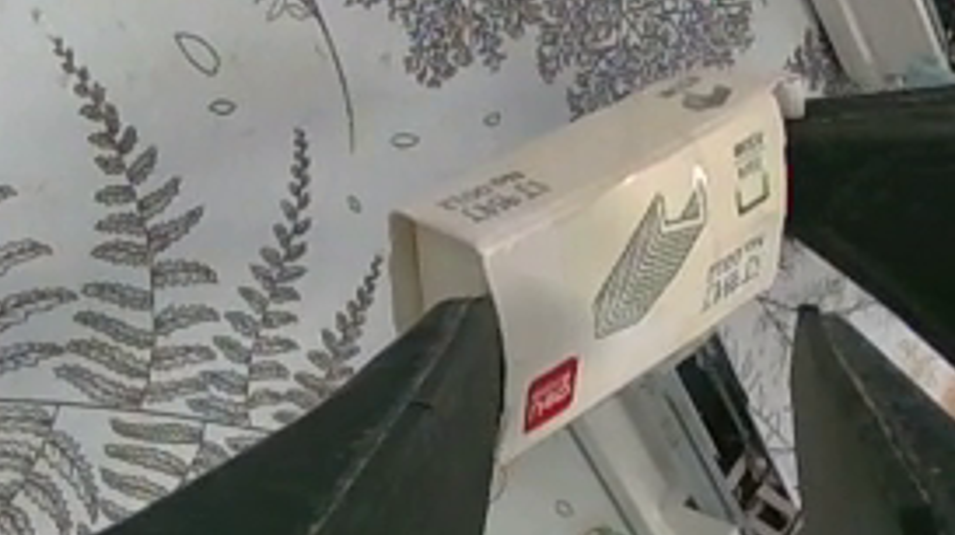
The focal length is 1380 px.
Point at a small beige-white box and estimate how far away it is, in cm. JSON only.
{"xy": [624, 232], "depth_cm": 16.3}
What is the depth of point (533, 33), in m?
0.260
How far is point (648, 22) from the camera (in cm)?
28.6
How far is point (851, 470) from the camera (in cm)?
10.4
